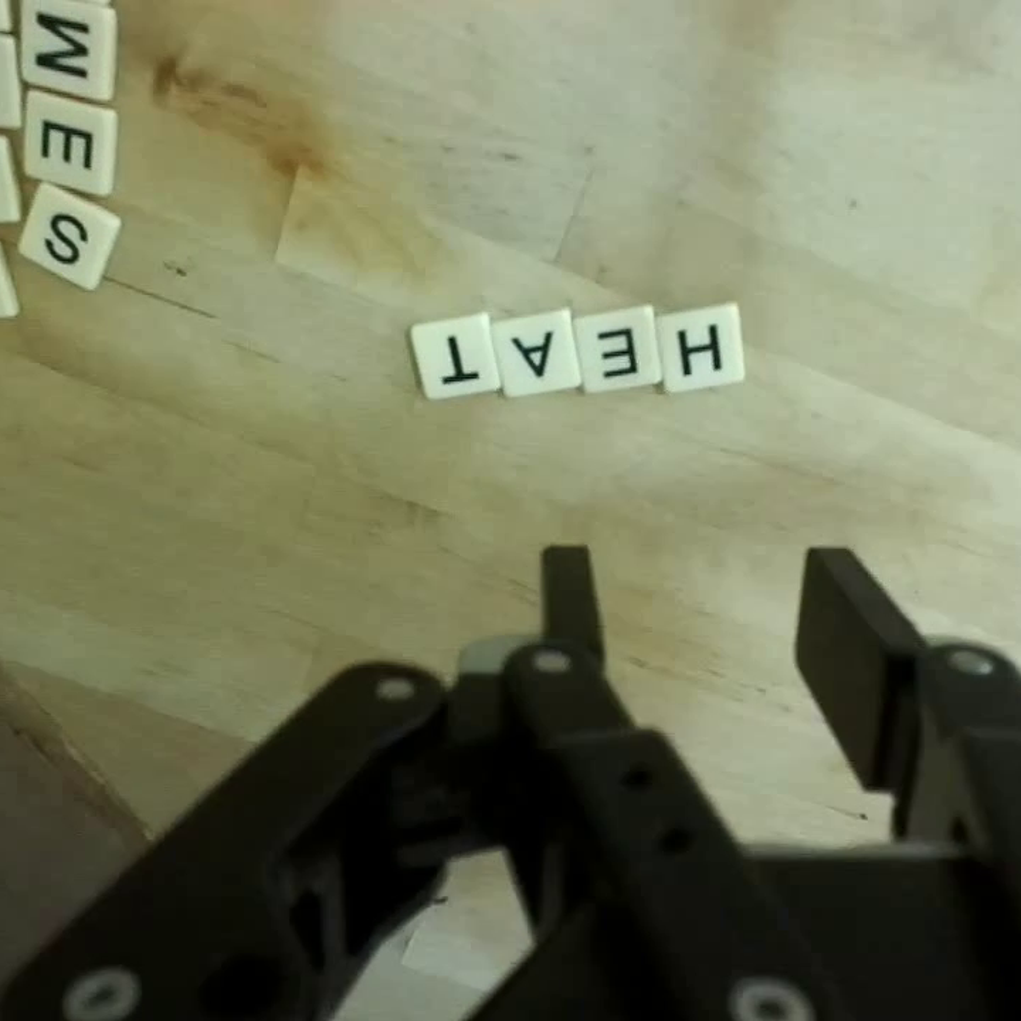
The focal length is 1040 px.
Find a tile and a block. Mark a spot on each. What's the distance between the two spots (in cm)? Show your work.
Tile: pixel (68, 153), depth ≈ 23.0 cm
Block: pixel (74, 229), depth ≈ 23.8 cm
Difference across the image ≈ 1.4 cm
Depth difference = 23.8 - 23.0 = 0.8 cm
Total distance = √(difference across the image² + depth difference²) = √(1.4² + 0.8²) = 1.6 cm
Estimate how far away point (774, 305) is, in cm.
23.9
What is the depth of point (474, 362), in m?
0.25
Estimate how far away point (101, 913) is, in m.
0.09
